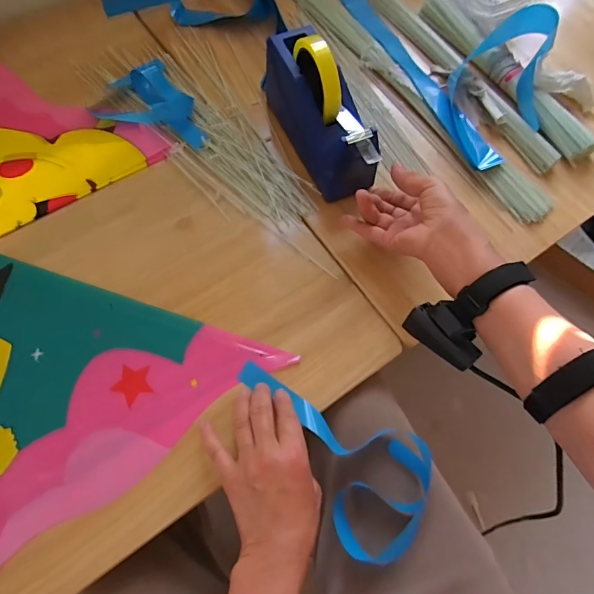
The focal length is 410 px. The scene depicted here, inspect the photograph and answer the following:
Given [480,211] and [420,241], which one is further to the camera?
[480,211]

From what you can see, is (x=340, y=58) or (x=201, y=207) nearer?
(x=201, y=207)

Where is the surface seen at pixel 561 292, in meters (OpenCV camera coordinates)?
(0.672, -0.011, 1.039)

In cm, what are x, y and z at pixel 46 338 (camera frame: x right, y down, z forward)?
(-27.9, 4.7, 45.6)

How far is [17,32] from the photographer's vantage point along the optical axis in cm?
62.0

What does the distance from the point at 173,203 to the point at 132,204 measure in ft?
0.165

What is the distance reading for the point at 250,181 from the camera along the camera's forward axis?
0.538m

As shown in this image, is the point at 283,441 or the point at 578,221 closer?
the point at 283,441

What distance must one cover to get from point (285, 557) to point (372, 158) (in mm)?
384

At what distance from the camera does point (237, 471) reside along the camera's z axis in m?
0.370

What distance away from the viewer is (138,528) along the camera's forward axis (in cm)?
39.4

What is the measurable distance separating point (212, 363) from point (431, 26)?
62.3 cm

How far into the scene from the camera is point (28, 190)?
0.530 meters

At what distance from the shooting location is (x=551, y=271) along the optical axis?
1.039 metres

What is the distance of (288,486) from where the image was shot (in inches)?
13.78

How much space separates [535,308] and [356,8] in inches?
23.65

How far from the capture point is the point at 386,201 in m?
0.495

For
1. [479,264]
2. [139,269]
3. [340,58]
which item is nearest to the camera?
[479,264]

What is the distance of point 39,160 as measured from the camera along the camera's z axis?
547mm

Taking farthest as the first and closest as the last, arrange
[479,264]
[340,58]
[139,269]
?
[340,58] → [139,269] → [479,264]

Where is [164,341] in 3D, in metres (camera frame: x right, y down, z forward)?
(-0.148, 0.050, 0.459)

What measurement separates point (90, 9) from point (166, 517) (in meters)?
0.744

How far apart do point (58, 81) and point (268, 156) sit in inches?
13.24
